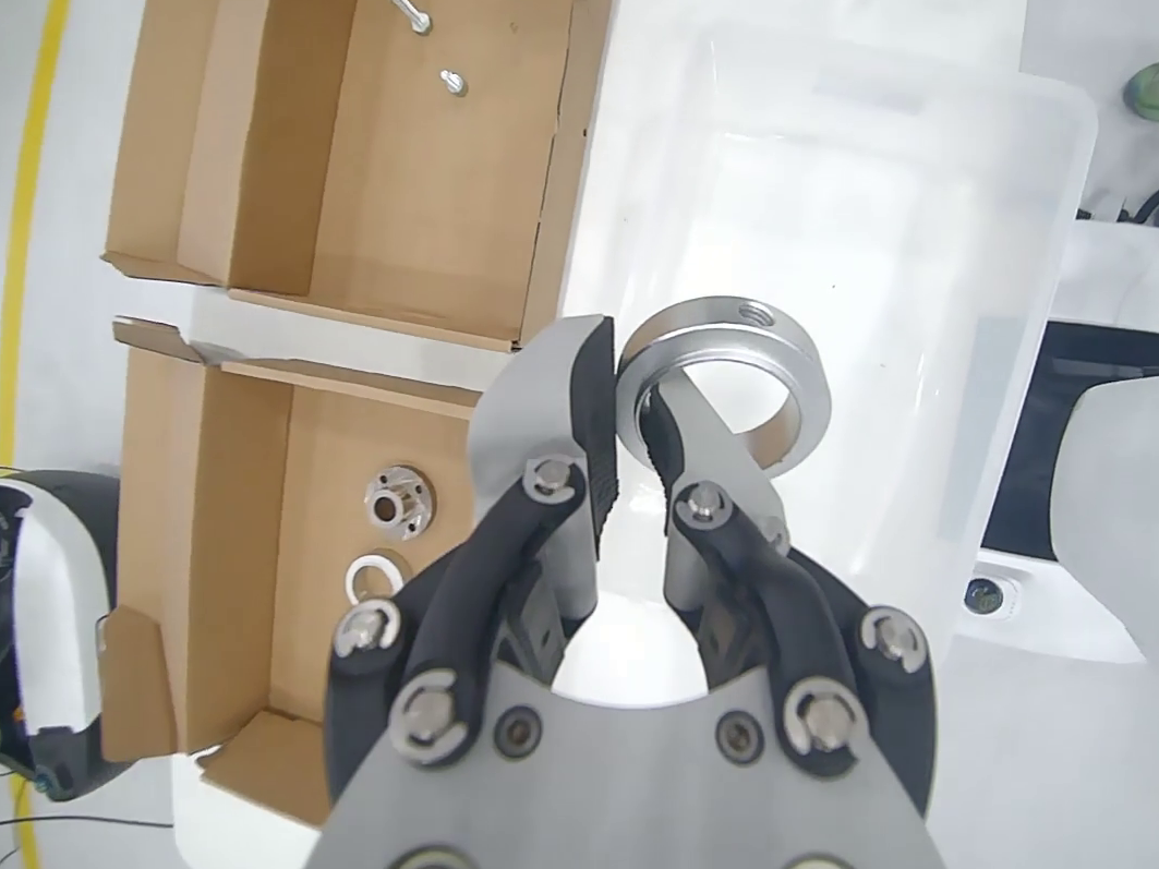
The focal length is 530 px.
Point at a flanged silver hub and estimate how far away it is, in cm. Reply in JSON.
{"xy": [398, 501], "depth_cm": 37.1}
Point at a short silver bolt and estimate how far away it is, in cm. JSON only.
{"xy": [450, 81], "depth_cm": 36.2}
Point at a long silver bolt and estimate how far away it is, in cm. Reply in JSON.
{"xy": [410, 11], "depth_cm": 35.8}
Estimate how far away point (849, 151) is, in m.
0.337
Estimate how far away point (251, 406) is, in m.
0.381
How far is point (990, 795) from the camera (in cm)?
96.5
